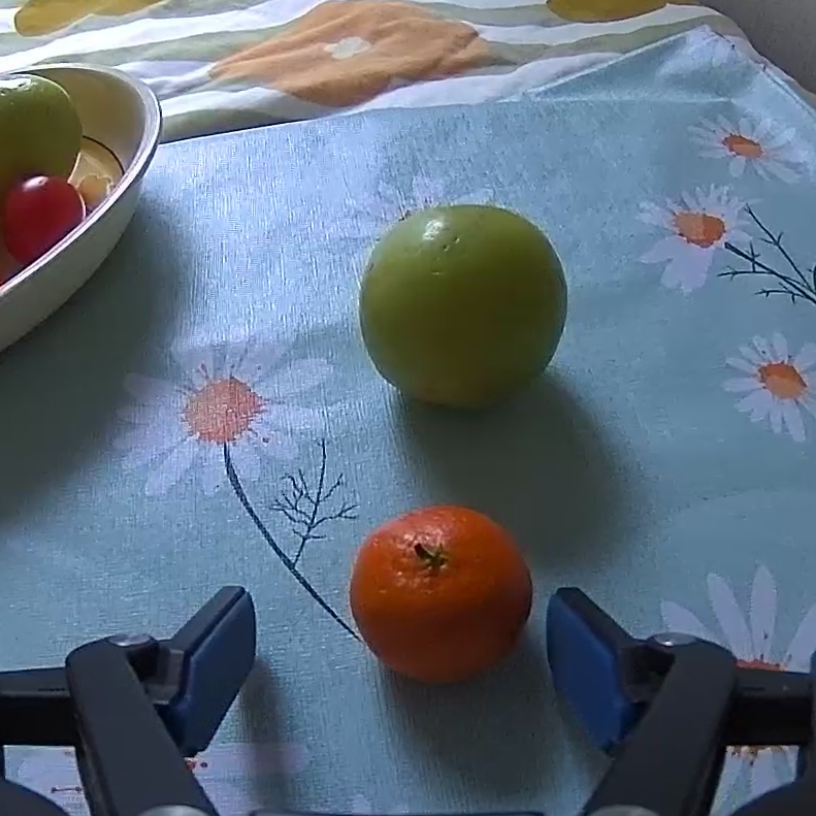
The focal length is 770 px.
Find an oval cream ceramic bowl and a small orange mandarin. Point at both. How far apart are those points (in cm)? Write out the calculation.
Oval cream ceramic bowl: at (76, 251), depth ~ 20.8 cm
Small orange mandarin: at (439, 592), depth ~ 14.0 cm
Offset across the image ~ 13.0 cm
Depth offset = 20.8 - 14.0 = 6.8 cm
Distance = sqrt(offset across the image**2 + depth offset**2) = sqrt(13.0**2 + 6.8**2) = 14.7 cm
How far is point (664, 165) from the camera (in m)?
0.277
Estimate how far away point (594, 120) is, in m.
0.301
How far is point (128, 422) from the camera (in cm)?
20.5
